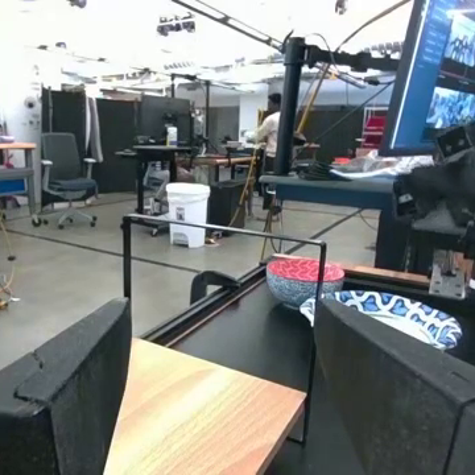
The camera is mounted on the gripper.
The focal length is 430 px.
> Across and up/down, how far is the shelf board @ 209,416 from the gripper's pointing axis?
8 millimeters to the right, 197 millimeters down.
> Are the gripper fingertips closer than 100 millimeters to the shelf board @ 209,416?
No.
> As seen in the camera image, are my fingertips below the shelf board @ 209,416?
No.
